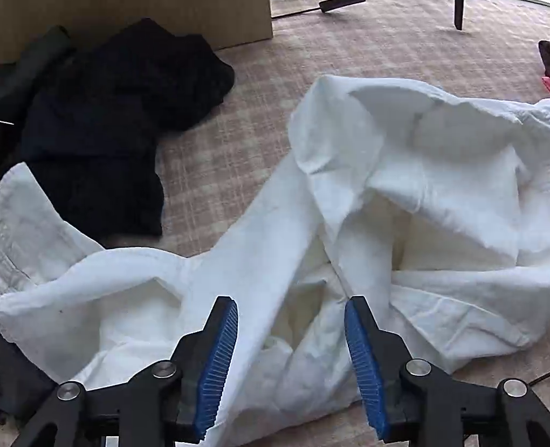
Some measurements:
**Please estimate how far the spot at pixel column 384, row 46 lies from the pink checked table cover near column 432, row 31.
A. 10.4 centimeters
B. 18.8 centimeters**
A

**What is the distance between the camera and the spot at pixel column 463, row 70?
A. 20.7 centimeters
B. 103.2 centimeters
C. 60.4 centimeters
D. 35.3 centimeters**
D

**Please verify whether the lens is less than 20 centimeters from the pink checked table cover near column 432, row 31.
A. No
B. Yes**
A

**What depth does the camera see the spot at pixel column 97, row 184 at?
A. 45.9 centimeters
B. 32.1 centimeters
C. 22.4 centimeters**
C

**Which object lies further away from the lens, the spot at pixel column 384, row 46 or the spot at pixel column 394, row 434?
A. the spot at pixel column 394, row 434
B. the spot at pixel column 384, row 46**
B

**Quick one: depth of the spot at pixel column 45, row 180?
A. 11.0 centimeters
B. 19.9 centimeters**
B

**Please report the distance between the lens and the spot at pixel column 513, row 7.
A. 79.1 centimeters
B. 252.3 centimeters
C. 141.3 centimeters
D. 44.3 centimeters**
D

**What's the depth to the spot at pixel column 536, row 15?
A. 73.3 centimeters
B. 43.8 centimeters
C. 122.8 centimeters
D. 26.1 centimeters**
B

